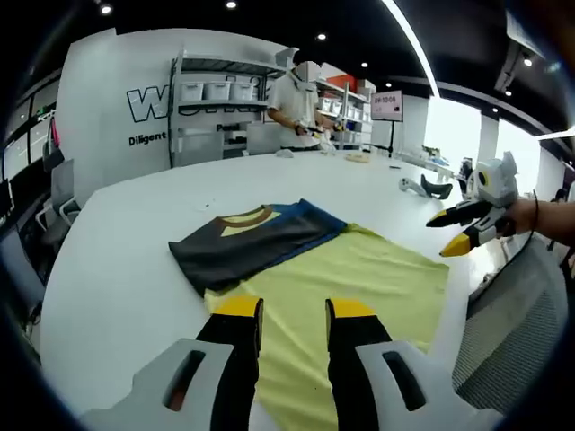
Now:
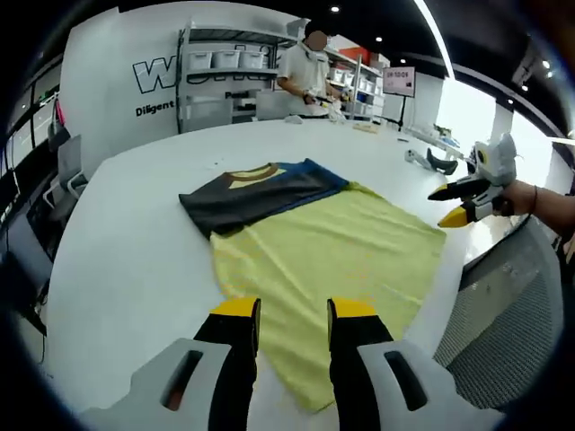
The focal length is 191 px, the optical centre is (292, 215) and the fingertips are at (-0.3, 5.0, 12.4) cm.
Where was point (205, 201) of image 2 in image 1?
[196, 251]
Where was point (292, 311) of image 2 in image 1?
[294, 372]
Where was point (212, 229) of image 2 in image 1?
[206, 286]
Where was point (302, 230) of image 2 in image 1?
[301, 282]
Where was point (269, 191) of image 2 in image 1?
[265, 239]
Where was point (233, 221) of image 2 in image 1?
[227, 277]
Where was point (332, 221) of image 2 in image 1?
[332, 269]
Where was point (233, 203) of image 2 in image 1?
[226, 254]
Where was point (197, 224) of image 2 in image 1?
[189, 279]
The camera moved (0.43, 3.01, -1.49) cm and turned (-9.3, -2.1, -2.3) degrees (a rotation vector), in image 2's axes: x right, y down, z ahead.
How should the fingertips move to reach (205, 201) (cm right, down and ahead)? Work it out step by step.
In image 1: (196, 251)
Lens distortion: too large to triangulate
Depth by eye ≈ 29.9 cm
Right of the camera ≈ -14.7 cm
Down from the camera ≈ -2.3 cm
Offset = (right, down, depth) - fingertips = (-14.7, -2.3, 29.9) - (-0.3, 5.0, 12.4) = (-14.4, -7.3, 17.5) cm
Between the fingers? no
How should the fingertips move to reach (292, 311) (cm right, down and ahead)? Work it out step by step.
In image 1: (294, 372)
Lens distortion: too large to triangulate
Depth by eye ≈ 17.8 cm
Right of the camera ≈ 0.0 cm
Down from the camera ≈ 9.8 cm
Offset = (right, down, depth) - fingertips = (0.0, 9.8, 17.8) - (-0.3, 5.0, 12.4) = (0.3, 4.8, 5.4) cm
Between the fingers? no
